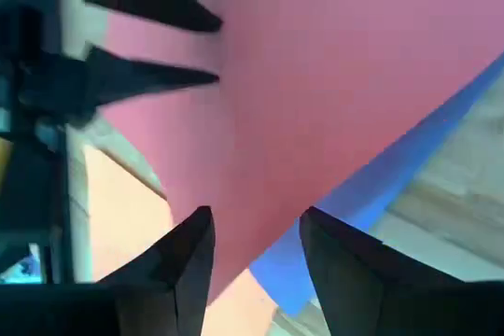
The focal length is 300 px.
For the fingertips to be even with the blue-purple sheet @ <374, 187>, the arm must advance 0.029 m.
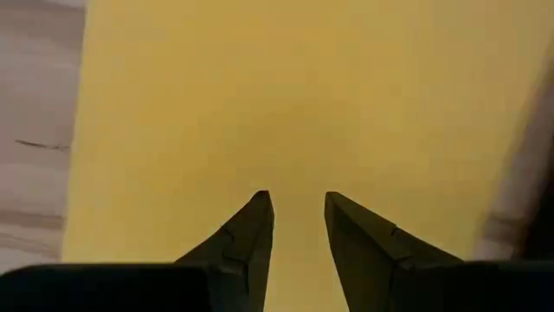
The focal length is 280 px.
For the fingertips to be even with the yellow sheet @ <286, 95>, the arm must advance 0.062 m.
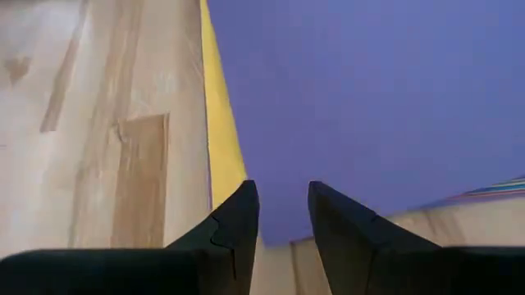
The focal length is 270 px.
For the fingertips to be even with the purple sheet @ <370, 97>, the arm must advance 0.058 m.
